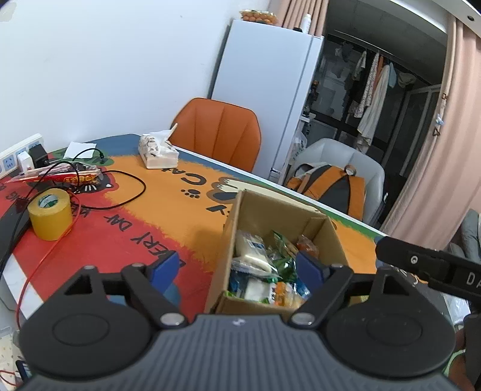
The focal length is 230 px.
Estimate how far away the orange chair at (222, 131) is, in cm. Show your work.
Real size ≈ 46.1 cm
Edges: (176, 114), (260, 145)
Apparent size = √((260 - 176)² + (145 - 114)²) = 90 px
Depth = focal length × real size / apparent size = 230 × 46.1 / 90 = 117.8 cm
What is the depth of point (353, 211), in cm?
84.1
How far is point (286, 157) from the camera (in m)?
1.249
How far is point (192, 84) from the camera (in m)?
1.057
